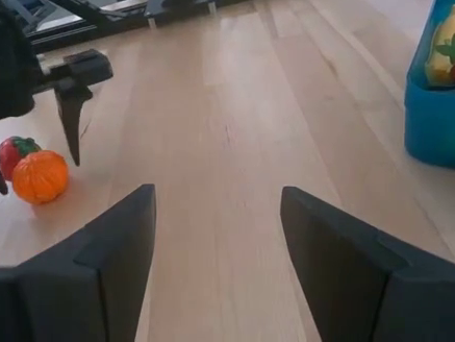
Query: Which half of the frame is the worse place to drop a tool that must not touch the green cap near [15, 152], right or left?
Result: left
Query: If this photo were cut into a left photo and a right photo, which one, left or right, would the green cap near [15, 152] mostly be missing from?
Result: right
